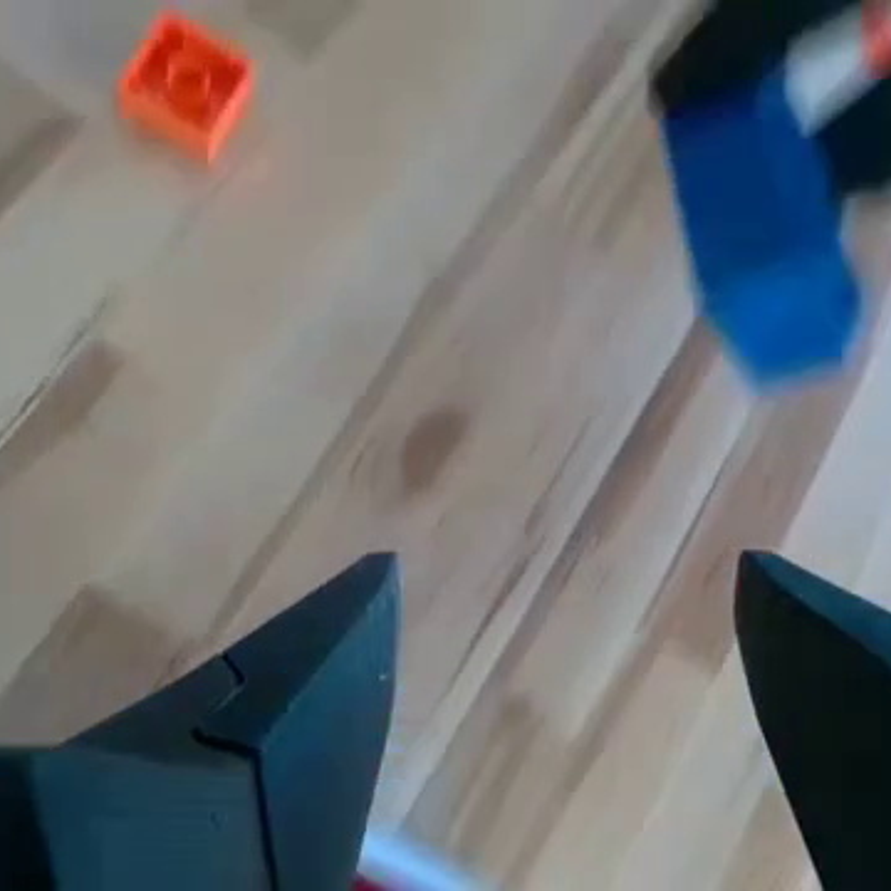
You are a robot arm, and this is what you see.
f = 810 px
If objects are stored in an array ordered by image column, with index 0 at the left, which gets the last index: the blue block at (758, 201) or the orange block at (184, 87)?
the blue block
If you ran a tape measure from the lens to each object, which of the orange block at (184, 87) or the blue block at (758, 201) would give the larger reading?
the orange block
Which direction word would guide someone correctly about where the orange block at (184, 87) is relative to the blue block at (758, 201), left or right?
left
